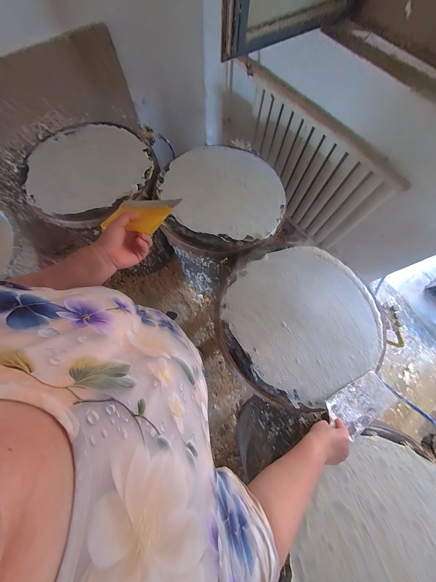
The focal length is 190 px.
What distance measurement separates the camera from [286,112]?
0.942 meters

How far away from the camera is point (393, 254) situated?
1.058 meters

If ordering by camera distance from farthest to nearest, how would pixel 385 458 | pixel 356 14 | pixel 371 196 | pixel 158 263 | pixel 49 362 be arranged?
pixel 158 263 > pixel 371 196 > pixel 356 14 > pixel 385 458 > pixel 49 362

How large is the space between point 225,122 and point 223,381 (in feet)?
6.126

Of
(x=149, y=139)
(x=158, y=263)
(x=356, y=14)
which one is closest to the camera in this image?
(x=356, y=14)

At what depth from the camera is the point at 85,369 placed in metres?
0.188

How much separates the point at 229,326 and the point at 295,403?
31.3 centimetres

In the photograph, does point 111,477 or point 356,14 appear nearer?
point 111,477

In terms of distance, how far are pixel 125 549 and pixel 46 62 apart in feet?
5.893

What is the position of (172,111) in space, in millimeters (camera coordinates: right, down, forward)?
(-348, -1366, 1425)

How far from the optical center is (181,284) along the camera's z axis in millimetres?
1448

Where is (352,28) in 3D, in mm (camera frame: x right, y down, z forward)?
(469, -913, 649)

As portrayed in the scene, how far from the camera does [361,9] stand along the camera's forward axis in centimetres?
62.5

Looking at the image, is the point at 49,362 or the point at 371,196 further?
the point at 371,196

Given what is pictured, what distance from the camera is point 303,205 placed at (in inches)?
49.87

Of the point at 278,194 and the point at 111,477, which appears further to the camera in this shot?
the point at 278,194

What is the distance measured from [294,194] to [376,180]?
0.486 m

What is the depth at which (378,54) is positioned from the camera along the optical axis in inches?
25.96

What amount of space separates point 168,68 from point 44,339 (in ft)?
5.312

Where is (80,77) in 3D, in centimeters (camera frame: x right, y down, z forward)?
(-79.9, -123.7, 108.2)

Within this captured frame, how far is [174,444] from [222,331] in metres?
0.452

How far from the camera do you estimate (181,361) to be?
296mm

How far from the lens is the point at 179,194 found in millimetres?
858
